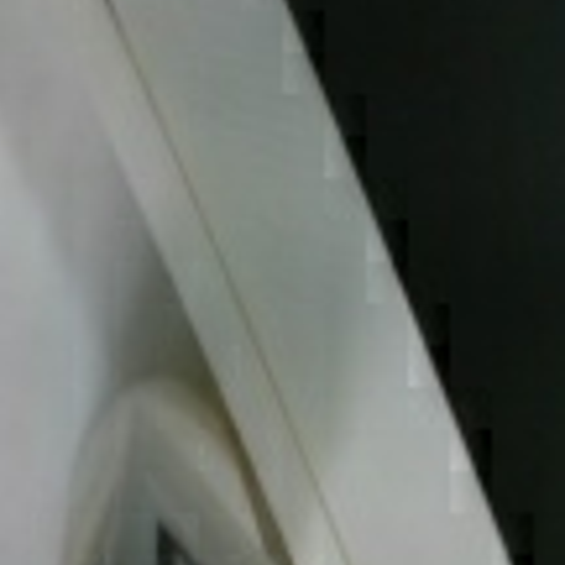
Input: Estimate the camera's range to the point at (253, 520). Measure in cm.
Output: 12.6 centimetres
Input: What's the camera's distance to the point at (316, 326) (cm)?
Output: 12.1 centimetres
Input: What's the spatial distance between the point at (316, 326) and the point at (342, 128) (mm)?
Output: 34 millimetres
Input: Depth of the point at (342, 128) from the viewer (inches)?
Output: 5.9 inches
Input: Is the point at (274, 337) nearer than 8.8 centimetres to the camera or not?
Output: nope
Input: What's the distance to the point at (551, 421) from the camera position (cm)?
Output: 16.0 centimetres
